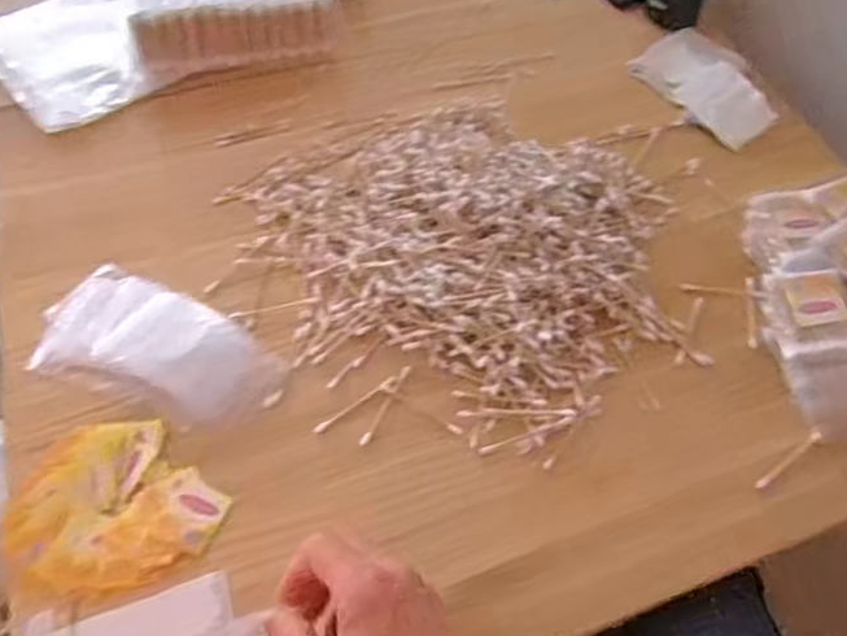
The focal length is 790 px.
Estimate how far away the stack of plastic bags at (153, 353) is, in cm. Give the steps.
Edges: (46, 310), (279, 386)
Physical size ≈ 18.1 cm
Size in pixels = √((279 - 46)² + (386 - 310)²) = 245 px
Distance from the camera = focal length × physical size / size in pixels = 790 × 18.1 / 245 = 58.4 cm
